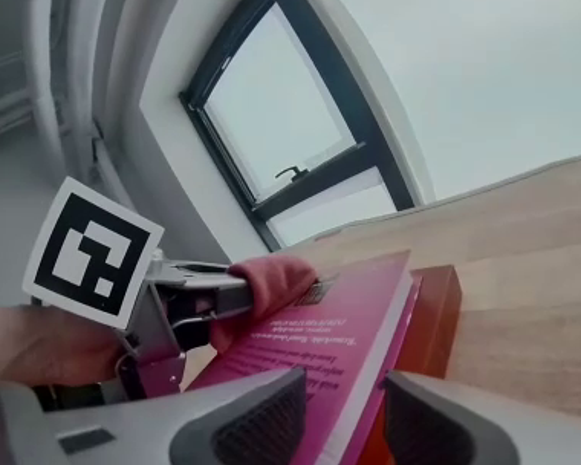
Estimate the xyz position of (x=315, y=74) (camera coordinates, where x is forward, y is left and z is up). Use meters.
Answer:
(0.857, -0.077, 0.647)

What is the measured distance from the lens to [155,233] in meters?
0.132

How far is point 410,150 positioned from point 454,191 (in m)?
0.238

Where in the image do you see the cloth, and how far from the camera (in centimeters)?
(272,280), 20.7 centimeters

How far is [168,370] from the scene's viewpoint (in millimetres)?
149

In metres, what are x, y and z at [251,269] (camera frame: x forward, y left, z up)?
(0.202, 0.034, -0.032)

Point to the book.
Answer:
(340, 373)

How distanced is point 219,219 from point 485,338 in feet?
4.394

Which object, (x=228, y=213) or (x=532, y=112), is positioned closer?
(x=532, y=112)

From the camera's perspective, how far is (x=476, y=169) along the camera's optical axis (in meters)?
0.655

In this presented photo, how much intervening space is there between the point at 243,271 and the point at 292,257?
0.176 feet

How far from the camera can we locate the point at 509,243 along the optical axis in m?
0.182

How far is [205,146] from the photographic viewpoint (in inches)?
54.23

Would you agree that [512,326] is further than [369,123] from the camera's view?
No

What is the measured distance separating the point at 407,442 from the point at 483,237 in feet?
0.870

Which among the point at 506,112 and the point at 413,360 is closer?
the point at 413,360

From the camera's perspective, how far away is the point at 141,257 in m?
0.126

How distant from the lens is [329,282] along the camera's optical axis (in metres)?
0.201

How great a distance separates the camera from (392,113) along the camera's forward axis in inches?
30.25
